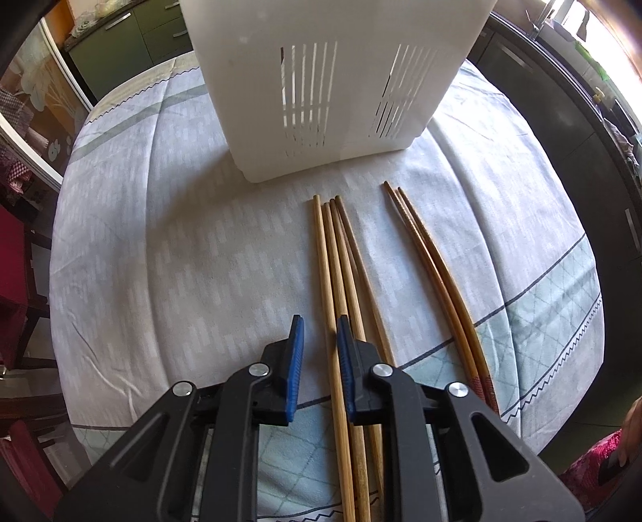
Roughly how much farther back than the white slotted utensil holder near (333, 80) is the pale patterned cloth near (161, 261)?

0.048m

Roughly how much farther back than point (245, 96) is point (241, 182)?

0.070m

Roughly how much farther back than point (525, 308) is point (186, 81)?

0.044m

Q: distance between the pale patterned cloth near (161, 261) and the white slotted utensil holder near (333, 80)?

0.145m

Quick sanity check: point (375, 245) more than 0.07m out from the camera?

Yes

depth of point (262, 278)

0.140m

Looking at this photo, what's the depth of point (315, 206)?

0.151m

